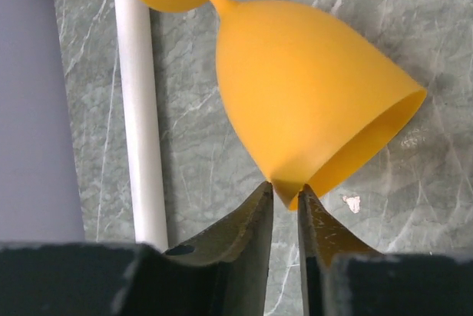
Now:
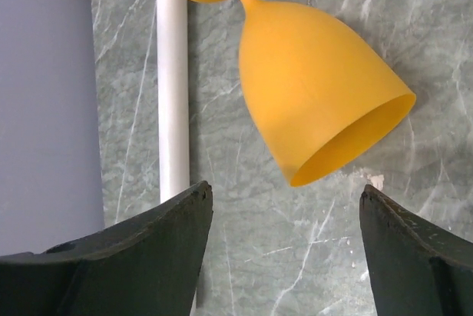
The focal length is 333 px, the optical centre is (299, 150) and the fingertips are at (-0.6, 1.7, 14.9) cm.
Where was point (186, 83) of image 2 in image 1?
[154, 97]
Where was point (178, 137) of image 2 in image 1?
[148, 154]
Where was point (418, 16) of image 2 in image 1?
[389, 24]
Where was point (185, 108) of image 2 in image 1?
[154, 123]
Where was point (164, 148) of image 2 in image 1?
[134, 165]
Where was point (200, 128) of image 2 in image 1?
[172, 145]
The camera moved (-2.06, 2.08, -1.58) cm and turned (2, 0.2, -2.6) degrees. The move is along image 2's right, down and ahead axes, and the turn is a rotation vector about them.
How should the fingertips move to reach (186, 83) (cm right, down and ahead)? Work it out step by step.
Match in image 1: (154, 97)
Lens distortion: small
With the camera's turn undone = (154, 97) rotated by (-2, -0.2, 2.6) degrees = (156, 102)
Disparity in x = 156 - 186 = -30 px
Pixels from centre = 156 - 299 = -143 px
Depth = (focal length · move right - pixels from centre · move ahead) / disparity = (333 · (-2.06) - (-143) · (-1.58)) / (-30) = (-685.98 - 225.94) / (-30) = -911.92 / (-30) = 30.4 cm
Right of the camera = (x - centre x) · depth / focal length = (186 - 299) · 30.4 / 333 = -10.3 cm
Down from the camera = (y - centre y) · depth / focal length = (83 - 150) · 30.4 / 333 = -6.1 cm
From the fingertips = (right, down, depth) - fingertips = (-10.3, -6.1, 30.4) - (-0.6, 1.7, 14.9) = (-9.7, -7.8, 15.5) cm
Between the fingers? no
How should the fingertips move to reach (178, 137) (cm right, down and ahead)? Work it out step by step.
Match in image 1: (148, 154)
Lens distortion: small
With the camera's turn undone = (148, 154) rotated by (-2, -0.2, 2.6) degrees = (146, 159)
Disparity in x = 146 - 178 = -32 px
Pixels from centre = 146 - 299 = -153 px
Depth = (focal length · move right - pixels from centre · move ahead) / disparity = (333 · (-2.06) - (-153) · (-1.58)) / (-32) = (-685.98 - 241.74) / (-32) = -927.72 / (-32) = 29.0 cm
Right of the camera = (x - centre x) · depth / focal length = (178 - 299) · 29.0 / 333 = -10.5 cm
Down from the camera = (y - centre y) · depth / focal length = (137 - 150) · 29.0 / 333 = -1.1 cm
From the fingertips = (right, down, depth) - fingertips = (-10.5, -1.1, 29.0) - (-0.6, 1.7, 14.9) = (-9.9, -2.8, 14.1) cm
Between the fingers? no
